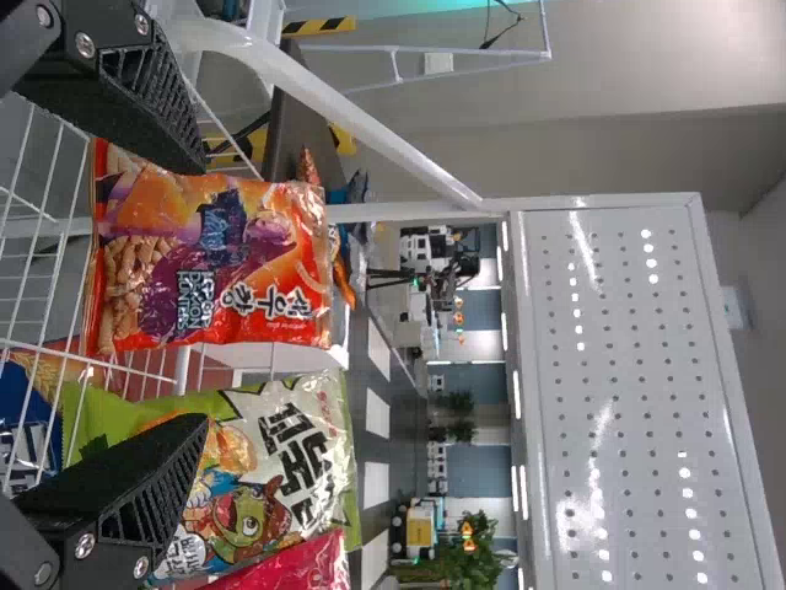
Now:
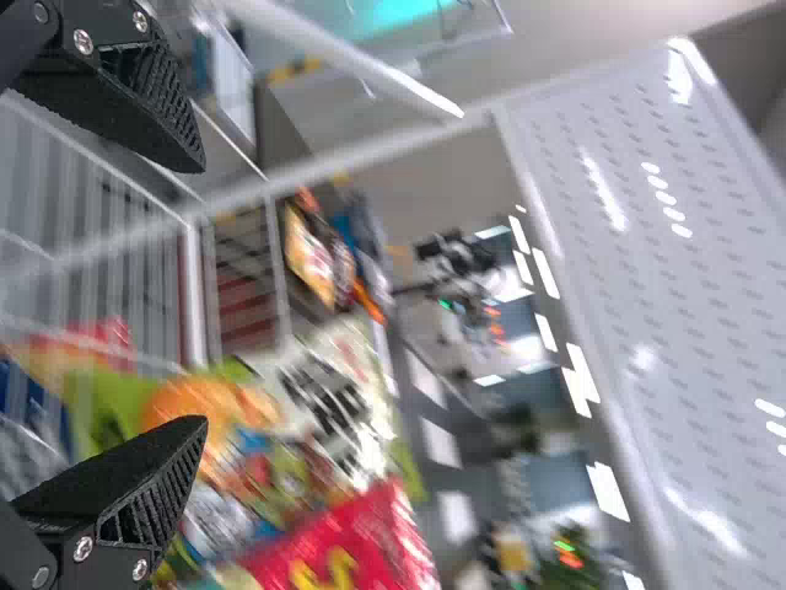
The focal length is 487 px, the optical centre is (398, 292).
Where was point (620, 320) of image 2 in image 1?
[567, 442]
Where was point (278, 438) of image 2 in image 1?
[246, 484]
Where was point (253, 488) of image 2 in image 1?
[215, 526]
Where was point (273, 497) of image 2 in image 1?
[231, 536]
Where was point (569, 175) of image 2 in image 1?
[560, 294]
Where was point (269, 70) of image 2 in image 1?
[299, 23]
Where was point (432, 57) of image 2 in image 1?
[467, 55]
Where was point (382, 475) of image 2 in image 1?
[327, 521]
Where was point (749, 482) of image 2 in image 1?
out of view
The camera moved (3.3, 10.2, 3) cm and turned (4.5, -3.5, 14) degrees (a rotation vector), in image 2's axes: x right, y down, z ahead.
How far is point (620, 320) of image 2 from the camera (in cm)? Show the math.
Match in image 1: (567, 442)
Lens distortion: small
Corrected for the turn = (567, 442) rotated by (-4.5, 3.5, -14) degrees = (644, 437)
Shift in y = 437 − 320 = 117 px
Pixels from centre = 437 − 292 = 145 px
Depth = (focal length × move down − pixels from centre × move ahead) / shift = (487 × 10.2 − 145 × 3) / 117 = (4967.4 − 435) / 117 = 4532.4 / 117 = 38.7 cm
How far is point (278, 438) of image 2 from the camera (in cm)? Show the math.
Match in image 1: (246, 484)
Lens distortion: small
Corrected for the turn = (246, 484) rotated by (-4.5, 3.5, -14) degrees = (329, 555)
Shift in y = 555 − 438 = 117 px
Pixels from centre = 555 − 292 = 263 px
Depth = (focal length × move down − pixels from centre × move ahead) / shift = (487 × 10.2 − 263 × 3) / 117 = (4967.4 − 789) / 117 = 4178.4 / 117 = 35.7 cm
